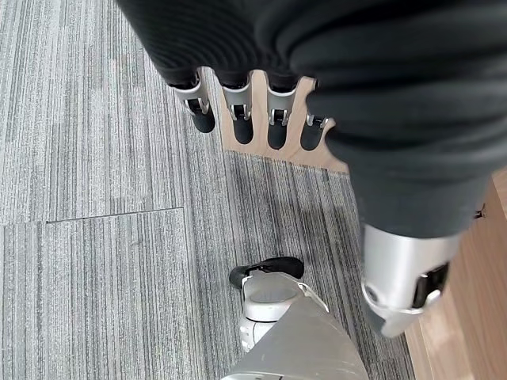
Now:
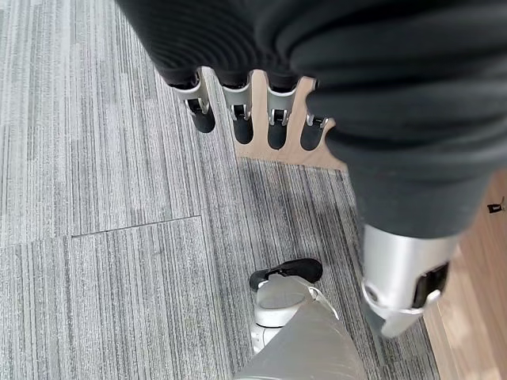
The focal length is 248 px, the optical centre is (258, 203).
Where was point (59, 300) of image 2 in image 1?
[29, 287]
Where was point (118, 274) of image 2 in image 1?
[93, 263]
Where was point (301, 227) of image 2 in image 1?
[285, 224]
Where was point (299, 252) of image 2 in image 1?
[281, 249]
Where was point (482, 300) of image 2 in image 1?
[460, 305]
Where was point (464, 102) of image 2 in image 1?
on the gripper
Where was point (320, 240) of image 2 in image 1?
[303, 238]
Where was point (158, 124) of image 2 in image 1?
[144, 112]
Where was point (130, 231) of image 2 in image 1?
[108, 220]
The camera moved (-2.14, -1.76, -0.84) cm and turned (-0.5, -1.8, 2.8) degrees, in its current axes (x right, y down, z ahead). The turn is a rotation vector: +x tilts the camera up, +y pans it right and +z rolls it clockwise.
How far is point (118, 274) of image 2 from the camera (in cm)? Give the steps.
Same point in image 1: (93, 263)
Lens distortion: small
Corrected for the turn = (93, 263) rotated by (0.5, 1.8, -2.8) degrees = (107, 267)
Parallax in x = 107 - 118 = -11 px
Pixels from centre = 107 - 258 = -151 px
Depth = (focal length * move right - pixels from centre * move ahead) / parallax = (248 * (-2.14) - (-151) * (-0.84)) / (-11) = (-530.72 - 126.84) / (-11) = -657.56 / (-11) = 59.8 cm
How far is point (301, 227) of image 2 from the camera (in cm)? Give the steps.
Same point in image 1: (285, 224)
Lens distortion: small
Corrected for the turn = (285, 224) rotated by (0.5, 1.8, -2.8) degrees = (294, 220)
Parallax in x = 294 - 301 = -7 px, too small to triangulate
Depth ≈ 66.8 cm
